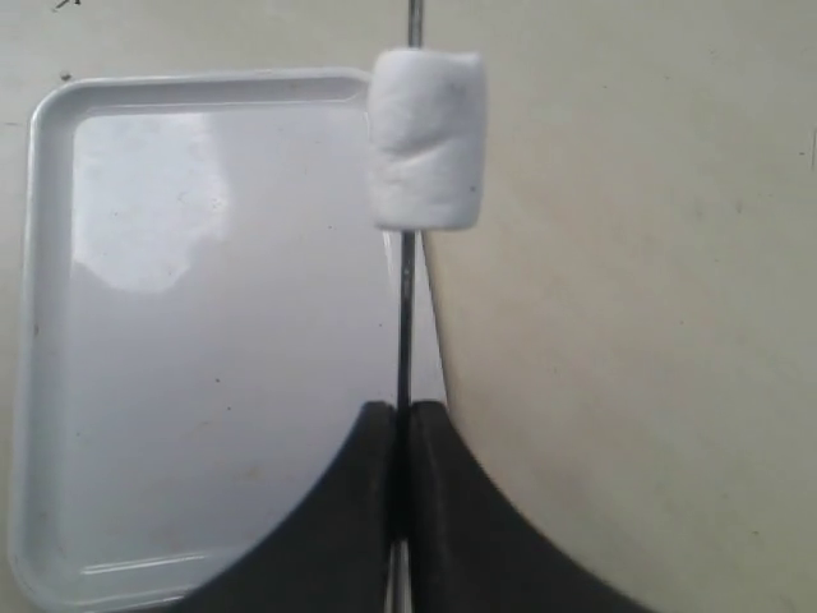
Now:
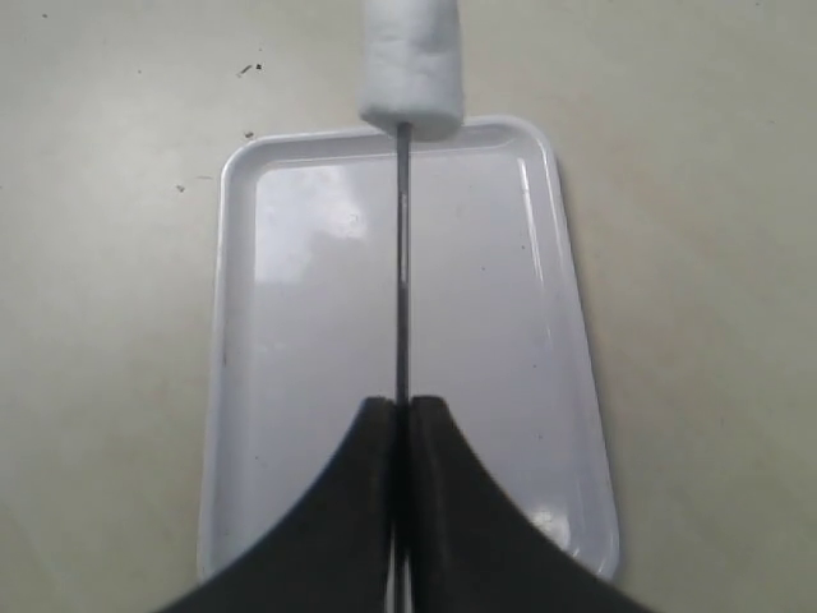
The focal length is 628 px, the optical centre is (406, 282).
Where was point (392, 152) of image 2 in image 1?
[231, 102]
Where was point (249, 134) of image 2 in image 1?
[66, 76]
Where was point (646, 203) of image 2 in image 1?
[491, 163]
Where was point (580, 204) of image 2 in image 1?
hidden
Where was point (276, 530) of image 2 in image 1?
on the gripper
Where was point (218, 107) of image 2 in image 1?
[29, 45]
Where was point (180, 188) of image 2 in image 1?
out of view
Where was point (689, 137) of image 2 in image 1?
[532, 99]
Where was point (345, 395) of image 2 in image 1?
[179, 361]
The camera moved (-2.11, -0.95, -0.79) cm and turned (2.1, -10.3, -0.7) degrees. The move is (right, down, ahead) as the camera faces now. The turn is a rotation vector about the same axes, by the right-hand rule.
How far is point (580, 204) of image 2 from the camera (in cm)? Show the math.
In image 1: hidden, so can't triangulate
Depth ≈ 34.6 cm
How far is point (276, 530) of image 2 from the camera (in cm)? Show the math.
In image 1: it moves with the camera, so can't triangulate
Depth ≈ 7.5 cm
